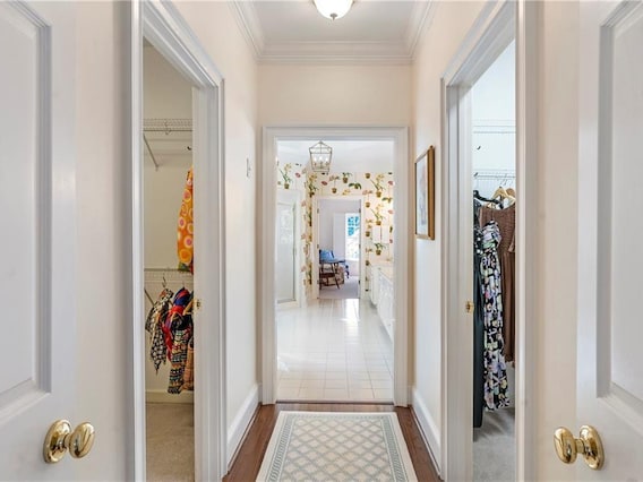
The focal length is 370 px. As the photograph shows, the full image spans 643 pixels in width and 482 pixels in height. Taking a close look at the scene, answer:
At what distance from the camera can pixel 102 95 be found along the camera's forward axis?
101 centimetres

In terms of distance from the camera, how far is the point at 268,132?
9.47ft

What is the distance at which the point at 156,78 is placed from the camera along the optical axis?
2.76 metres

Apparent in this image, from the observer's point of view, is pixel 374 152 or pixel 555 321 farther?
pixel 374 152

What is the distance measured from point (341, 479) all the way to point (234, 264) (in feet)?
4.34

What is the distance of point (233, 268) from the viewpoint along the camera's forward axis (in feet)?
7.35

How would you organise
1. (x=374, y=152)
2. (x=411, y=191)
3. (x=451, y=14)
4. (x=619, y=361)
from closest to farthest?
(x=619, y=361), (x=451, y=14), (x=411, y=191), (x=374, y=152)

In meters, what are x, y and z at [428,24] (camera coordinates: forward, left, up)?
(2.29, -0.66, 1.34)

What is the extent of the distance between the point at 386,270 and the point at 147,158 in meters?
3.59

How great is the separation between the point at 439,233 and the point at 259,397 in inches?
74.2

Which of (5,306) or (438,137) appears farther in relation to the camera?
(438,137)

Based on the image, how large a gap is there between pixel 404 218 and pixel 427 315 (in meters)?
0.78

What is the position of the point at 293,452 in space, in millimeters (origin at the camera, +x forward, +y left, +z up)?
(2254, 163, -1269)

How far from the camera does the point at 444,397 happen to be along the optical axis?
1878 mm

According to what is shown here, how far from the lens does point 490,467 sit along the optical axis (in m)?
2.08

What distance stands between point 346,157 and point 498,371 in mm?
5138

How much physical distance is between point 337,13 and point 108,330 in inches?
83.2

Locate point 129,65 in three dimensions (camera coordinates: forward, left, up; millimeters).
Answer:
(1087, 545, 502)

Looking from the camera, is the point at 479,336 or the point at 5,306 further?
the point at 479,336

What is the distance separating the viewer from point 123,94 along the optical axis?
109cm

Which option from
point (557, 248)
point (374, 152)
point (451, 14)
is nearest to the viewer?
point (557, 248)

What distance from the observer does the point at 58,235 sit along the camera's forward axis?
709 millimetres

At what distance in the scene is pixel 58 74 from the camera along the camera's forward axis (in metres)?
0.71
